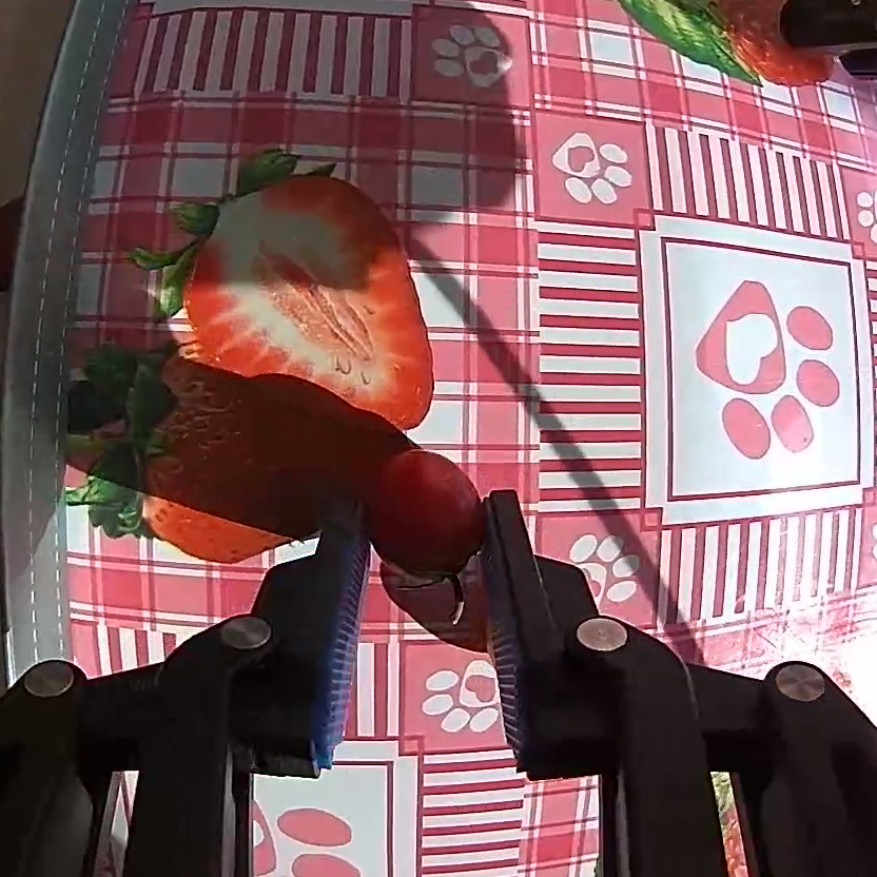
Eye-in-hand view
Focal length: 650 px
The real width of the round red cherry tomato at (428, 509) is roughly 2.2 centimeters.
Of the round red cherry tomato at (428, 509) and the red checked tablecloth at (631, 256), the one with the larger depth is the red checked tablecloth.
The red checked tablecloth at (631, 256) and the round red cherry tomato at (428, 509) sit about 8.0 centimeters from each other.
